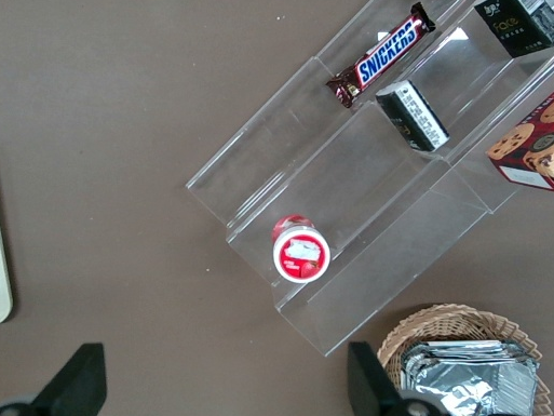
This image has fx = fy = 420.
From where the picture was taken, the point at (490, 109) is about 47 cm away.
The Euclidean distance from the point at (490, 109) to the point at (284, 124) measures 24 cm.
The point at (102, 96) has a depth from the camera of 53 cm.
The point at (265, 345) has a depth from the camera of 60 cm.
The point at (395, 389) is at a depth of 11 cm.
